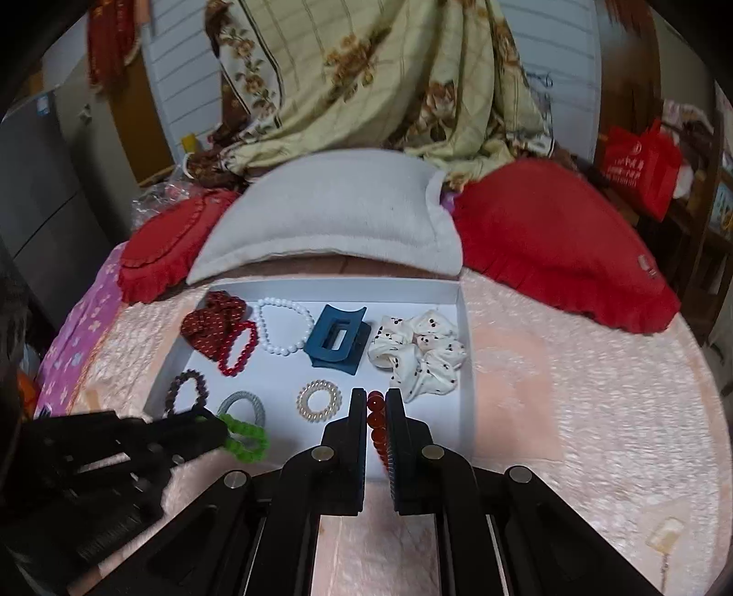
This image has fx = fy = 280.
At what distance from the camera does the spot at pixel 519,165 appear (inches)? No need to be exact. 15 inches
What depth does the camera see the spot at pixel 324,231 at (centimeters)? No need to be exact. 33 centimeters
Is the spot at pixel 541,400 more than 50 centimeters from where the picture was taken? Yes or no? no
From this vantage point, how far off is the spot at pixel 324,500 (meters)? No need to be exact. 0.07 meters
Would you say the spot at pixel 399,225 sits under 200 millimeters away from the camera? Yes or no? no
